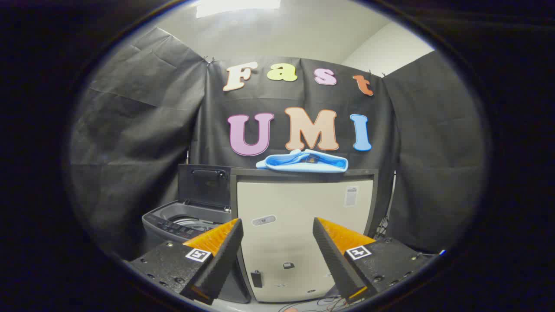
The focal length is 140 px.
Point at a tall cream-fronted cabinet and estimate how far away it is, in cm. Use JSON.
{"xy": [303, 225], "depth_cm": 32.0}
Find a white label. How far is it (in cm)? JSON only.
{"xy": [351, 195], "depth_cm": 33.2}
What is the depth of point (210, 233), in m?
0.099
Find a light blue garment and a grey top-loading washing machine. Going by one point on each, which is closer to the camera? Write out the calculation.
Light blue garment: pixel (303, 161), depth ≈ 32.7 cm
Grey top-loading washing machine: pixel (182, 223), depth ≈ 50.9 cm
Comparison: 32.7 < 50.9
Closer: light blue garment
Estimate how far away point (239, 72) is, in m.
0.844
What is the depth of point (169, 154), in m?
0.643
